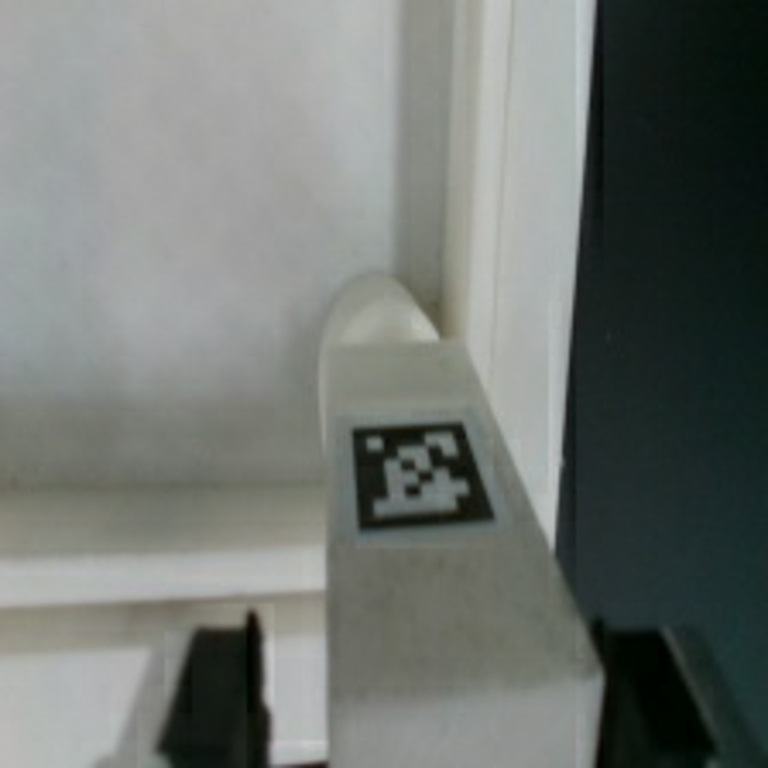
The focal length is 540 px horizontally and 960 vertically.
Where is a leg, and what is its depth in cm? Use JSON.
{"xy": [430, 516], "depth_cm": 8.1}
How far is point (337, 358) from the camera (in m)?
0.12
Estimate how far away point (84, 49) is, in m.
0.14
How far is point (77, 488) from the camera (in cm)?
15.0
